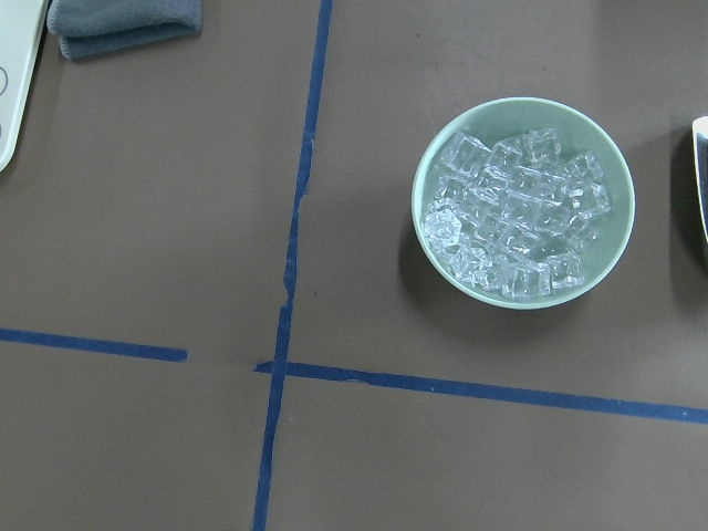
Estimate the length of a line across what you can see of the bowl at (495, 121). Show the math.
True size: about 13.7 cm
Opposite edges: (412, 203), (634, 203)
Size in pixels = 634 - 412 = 222 px
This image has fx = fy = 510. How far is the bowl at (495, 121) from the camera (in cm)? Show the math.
Distance from the camera = focal length * true size / size in pixels = 510 * 13.7 / 222 = 31.5 cm
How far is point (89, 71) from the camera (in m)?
0.43
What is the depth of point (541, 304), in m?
0.32
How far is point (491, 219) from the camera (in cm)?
34.7
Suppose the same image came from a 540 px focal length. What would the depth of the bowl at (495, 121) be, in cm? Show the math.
Distance from the camera = focal length * true size / size in pixels = 540 * 13.7 / 222 = 33.3 cm
